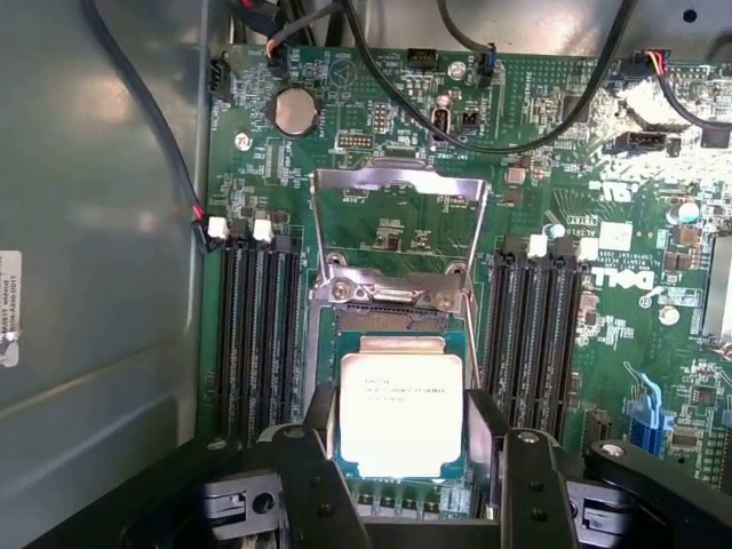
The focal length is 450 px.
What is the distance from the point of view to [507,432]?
0.111 m

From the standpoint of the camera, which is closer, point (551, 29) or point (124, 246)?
point (124, 246)

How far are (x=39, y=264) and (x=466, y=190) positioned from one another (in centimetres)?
13.1

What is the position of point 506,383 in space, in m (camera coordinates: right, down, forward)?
(0.064, 0.047, 0.204)

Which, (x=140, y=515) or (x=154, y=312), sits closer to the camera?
(x=140, y=515)

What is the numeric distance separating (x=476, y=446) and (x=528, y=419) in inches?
3.44

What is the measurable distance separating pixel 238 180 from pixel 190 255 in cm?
4.2

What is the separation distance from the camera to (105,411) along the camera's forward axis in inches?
6.21

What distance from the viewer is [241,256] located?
0.211 metres

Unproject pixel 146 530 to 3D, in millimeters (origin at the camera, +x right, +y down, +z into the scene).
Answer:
(-38, 44, 78)

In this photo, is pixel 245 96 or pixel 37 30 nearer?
pixel 37 30

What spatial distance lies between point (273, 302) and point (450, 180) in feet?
0.340

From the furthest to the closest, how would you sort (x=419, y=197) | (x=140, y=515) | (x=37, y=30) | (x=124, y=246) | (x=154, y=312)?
(x=419, y=197), (x=154, y=312), (x=124, y=246), (x=37, y=30), (x=140, y=515)

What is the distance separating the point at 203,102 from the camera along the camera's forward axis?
8.06 inches

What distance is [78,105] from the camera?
131mm

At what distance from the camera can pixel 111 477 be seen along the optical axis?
16.6cm

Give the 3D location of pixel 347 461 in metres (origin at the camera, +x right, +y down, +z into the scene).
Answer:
(-0.006, 0.057, 0.142)

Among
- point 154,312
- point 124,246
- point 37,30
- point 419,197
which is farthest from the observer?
point 419,197

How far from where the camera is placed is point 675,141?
0.625 feet

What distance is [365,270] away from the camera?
20.0 cm

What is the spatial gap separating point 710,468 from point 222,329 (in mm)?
233

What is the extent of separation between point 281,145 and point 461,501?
18.8 centimetres

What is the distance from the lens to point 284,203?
0.211 metres
